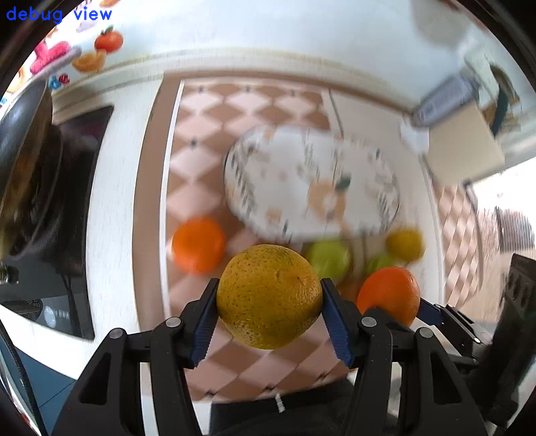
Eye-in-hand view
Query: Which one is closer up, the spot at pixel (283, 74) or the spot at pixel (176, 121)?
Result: the spot at pixel (176, 121)
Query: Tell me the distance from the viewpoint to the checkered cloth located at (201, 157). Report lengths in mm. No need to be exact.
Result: ~268 mm
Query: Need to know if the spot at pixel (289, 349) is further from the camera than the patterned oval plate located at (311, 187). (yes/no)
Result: no
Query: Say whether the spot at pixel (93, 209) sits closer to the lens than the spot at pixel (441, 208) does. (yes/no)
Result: yes
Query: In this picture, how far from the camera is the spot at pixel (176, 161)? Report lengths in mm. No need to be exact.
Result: ~259 mm
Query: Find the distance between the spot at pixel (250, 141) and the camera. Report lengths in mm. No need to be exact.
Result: ~266 mm
